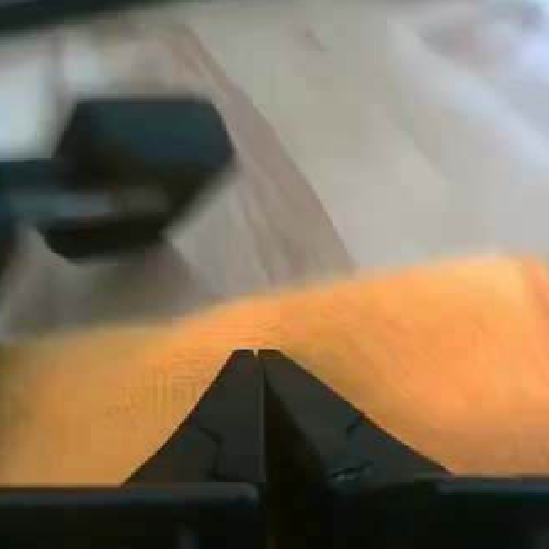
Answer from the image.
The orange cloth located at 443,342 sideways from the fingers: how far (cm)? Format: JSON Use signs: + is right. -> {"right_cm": 3.9}
